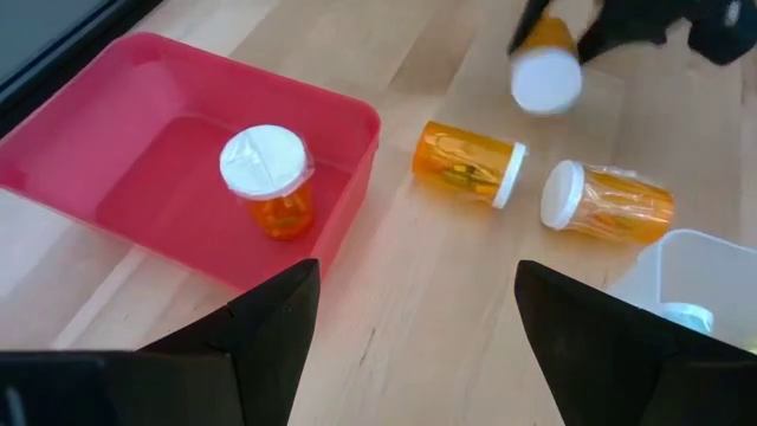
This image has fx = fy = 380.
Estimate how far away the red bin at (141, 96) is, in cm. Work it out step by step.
Actual size ≈ 13.2 cm
Edge pixels: (155, 251), (218, 57)
Apparent size = √((218 - 155)² + (251 - 57)²) = 204 px
Distance from the camera = focal length · actual size / apparent size = 380 · 13.2 / 204 = 24.6 cm
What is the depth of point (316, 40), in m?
0.346
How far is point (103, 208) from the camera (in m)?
0.258
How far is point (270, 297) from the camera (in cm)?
8.3
